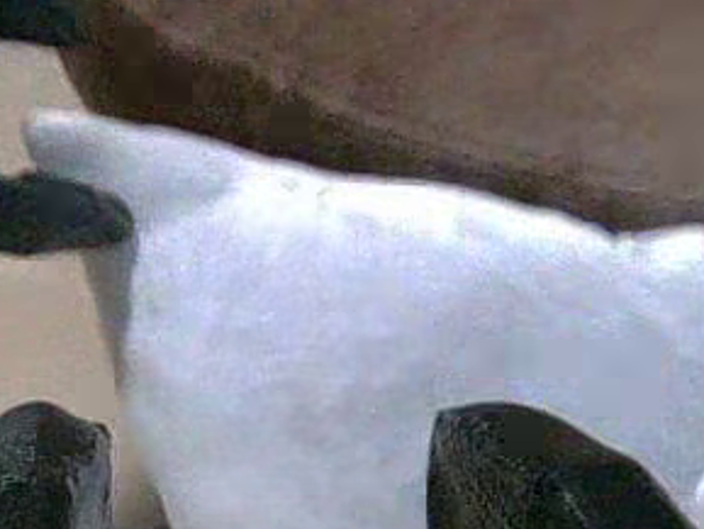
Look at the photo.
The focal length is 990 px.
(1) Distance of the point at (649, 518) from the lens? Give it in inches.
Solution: about 3.0 inches
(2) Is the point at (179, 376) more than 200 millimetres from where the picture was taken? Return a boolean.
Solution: true
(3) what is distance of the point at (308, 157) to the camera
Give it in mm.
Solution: about 383 millimetres
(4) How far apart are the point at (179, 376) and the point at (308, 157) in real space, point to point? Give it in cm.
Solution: about 11.1 centimetres
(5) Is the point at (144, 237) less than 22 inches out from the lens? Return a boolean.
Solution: true
